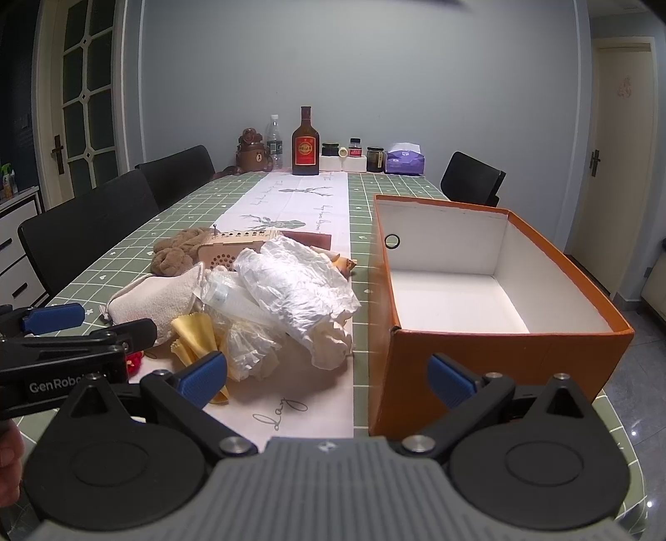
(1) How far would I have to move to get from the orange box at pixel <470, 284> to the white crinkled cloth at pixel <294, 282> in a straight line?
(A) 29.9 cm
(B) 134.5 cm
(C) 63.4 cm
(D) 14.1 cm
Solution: A
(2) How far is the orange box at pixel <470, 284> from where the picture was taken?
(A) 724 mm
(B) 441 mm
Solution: B
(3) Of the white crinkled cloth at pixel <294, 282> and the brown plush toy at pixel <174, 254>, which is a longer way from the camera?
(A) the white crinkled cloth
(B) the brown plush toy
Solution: B
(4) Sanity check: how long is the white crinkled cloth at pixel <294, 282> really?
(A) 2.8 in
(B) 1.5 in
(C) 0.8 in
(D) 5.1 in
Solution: D
